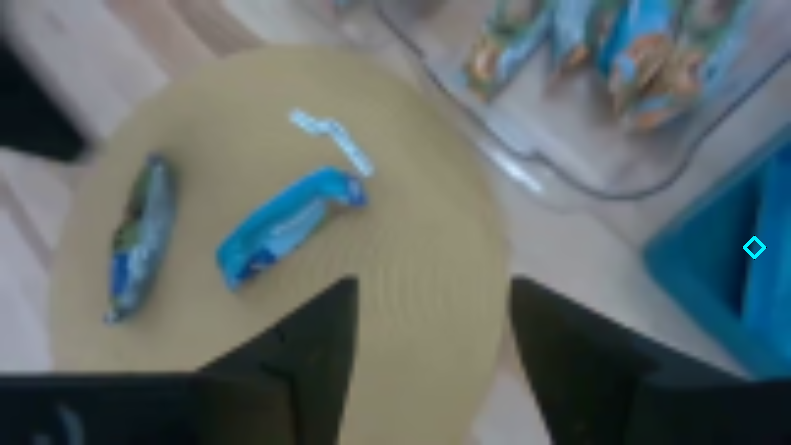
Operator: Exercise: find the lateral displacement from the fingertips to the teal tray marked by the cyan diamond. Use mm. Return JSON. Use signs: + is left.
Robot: {"left_mm": -194}
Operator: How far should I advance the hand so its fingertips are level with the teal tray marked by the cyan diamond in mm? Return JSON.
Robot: {"answer_mm": 113}
